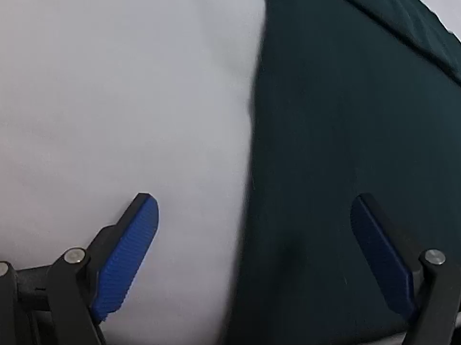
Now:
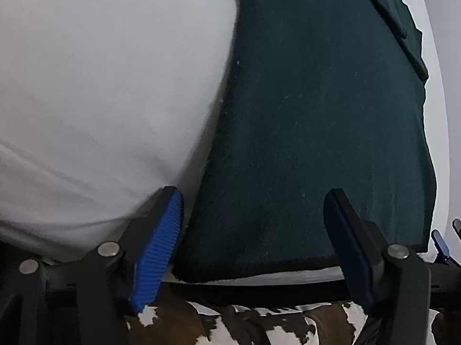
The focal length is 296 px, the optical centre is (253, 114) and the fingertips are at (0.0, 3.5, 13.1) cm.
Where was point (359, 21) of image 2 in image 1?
[397, 78]
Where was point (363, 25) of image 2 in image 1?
[403, 79]
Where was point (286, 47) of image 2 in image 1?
[311, 142]
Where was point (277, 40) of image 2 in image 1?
[299, 138]
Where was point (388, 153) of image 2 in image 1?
[452, 202]
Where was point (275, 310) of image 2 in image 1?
out of view
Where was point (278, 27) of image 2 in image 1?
[299, 125]
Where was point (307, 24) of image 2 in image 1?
[333, 108]
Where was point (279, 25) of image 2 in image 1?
[300, 122]
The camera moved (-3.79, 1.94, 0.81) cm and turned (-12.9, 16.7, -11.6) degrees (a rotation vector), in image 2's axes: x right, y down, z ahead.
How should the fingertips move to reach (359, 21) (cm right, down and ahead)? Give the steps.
Match in image 1: (397, 78)
Lens distortion: too large to triangulate
Estimated depth ≈ 30.4 cm
Right of the camera ≈ 11.8 cm
Down from the camera ≈ -10.4 cm
Offset = (right, down, depth) - fingertips = (11.8, -10.4, 30.4) - (0.0, 3.5, 13.1) = (11.8, -13.9, 17.3) cm
If I closed now, would that point be between the fingertips? no
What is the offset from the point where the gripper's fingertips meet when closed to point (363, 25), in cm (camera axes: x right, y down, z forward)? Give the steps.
Match in image 1: (403, 79)
Lens distortion: too large to triangulate
Estimated depth ≈ 31.3 cm
Right of the camera ≈ 12.7 cm
Down from the camera ≈ -10.2 cm
Offset = (right, down, depth) - fingertips = (12.7, -10.2, 31.3) - (0.0, 3.5, 13.1) = (12.7, -13.7, 18.2) cm
If I closed now, would that point be between the fingertips? no
